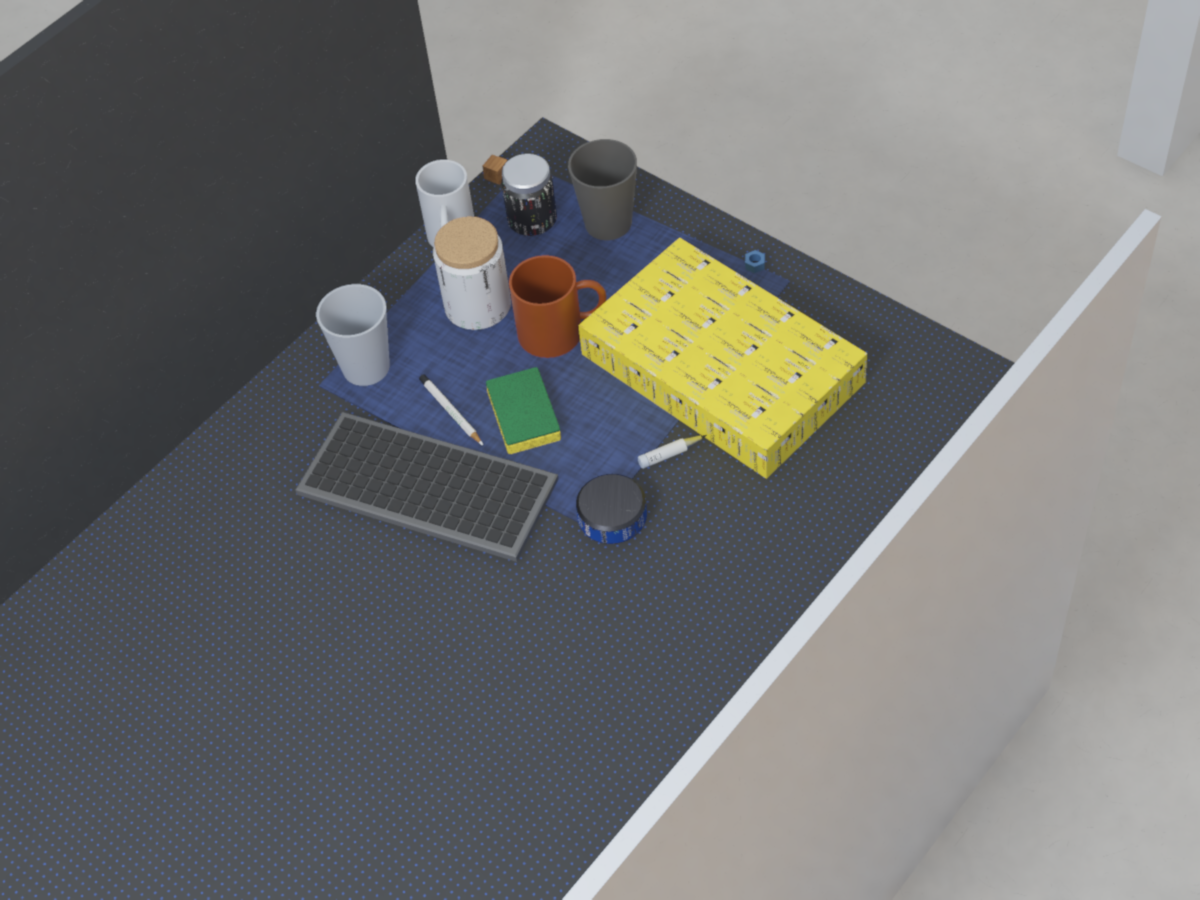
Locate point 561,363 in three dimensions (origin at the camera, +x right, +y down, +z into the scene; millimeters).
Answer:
(-50, -112, 2488)

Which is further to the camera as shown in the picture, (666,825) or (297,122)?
(297,122)

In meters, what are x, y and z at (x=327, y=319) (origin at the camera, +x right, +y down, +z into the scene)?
(-0.348, -0.167, 2.447)

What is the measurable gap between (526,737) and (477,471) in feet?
1.210

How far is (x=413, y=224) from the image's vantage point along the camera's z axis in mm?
3069

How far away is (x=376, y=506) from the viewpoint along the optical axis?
235.4 cm

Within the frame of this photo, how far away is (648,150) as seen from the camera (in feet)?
12.172

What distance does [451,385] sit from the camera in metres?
2.479

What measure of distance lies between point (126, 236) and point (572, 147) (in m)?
0.635

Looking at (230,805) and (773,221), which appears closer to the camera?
(230,805)

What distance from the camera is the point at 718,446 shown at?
7.850ft

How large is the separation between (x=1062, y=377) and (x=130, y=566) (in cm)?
113.3

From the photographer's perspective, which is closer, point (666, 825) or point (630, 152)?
point (666, 825)

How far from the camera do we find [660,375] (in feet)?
7.834

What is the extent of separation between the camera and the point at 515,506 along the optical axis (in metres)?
2.339

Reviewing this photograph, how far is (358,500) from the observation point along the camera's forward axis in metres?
2.362

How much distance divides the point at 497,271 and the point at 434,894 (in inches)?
32.14
